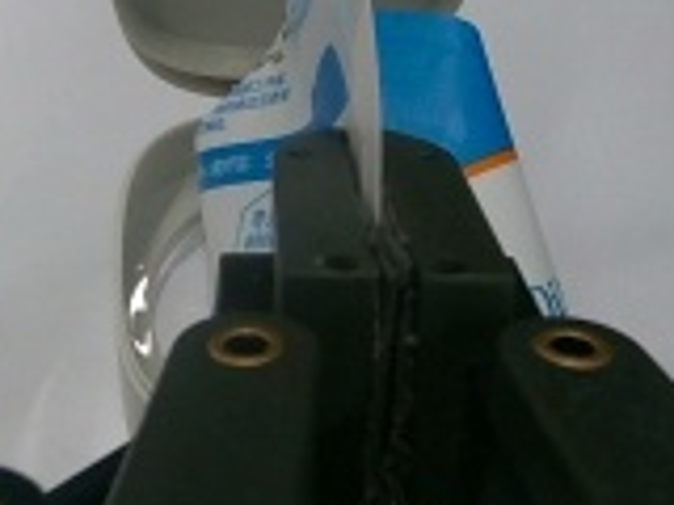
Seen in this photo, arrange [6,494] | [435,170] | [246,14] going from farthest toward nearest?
[246,14] > [435,170] > [6,494]

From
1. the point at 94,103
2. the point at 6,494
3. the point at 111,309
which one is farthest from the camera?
the point at 94,103

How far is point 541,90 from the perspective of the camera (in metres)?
0.361

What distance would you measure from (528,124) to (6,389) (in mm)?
209

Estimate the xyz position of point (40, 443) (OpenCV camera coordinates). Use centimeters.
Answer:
(-8.5, 5.5, 25.8)

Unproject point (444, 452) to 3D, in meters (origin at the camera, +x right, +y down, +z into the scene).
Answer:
(0.010, 0.019, 0.090)

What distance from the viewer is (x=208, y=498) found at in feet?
0.200

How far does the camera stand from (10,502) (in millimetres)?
62

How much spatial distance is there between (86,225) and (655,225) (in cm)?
19.9

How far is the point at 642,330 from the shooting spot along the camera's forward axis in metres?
0.307

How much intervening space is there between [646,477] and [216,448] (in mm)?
30

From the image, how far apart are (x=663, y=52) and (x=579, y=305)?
13.4 cm

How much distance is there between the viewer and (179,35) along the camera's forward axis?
19.3 centimetres

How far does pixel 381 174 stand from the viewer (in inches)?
4.36

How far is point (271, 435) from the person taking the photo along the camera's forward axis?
6.8 centimetres

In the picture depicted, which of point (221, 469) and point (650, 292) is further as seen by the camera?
point (650, 292)

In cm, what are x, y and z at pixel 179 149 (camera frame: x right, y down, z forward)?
(-3.4, -2.2, 19.4)

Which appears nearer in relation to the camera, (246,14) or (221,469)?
(221,469)

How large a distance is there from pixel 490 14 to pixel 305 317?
31.9 centimetres

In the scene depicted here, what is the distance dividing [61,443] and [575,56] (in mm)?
248

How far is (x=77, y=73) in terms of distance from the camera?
335mm

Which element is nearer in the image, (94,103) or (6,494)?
(6,494)

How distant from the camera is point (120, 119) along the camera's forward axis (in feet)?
1.066
